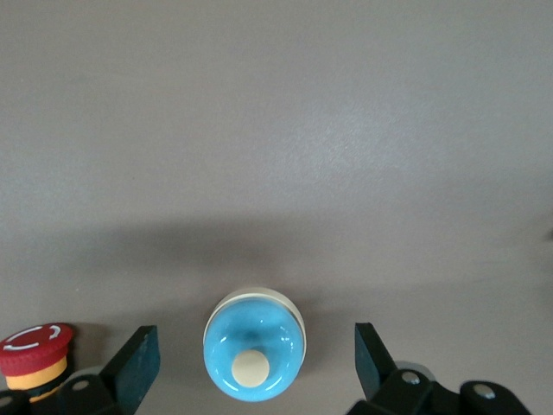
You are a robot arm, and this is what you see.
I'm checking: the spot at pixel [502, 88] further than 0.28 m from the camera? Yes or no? No
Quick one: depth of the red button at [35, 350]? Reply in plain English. Close to 0.185 m.
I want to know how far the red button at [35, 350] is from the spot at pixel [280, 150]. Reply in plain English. That's roughly 0.180 m.
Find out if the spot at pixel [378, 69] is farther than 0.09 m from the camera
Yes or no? Yes
